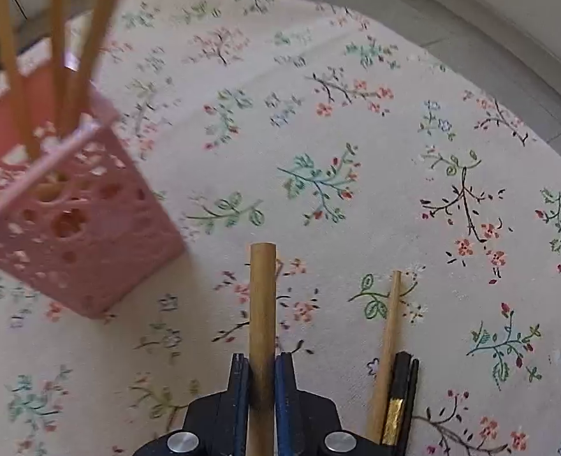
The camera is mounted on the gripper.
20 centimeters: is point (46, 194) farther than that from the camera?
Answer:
No
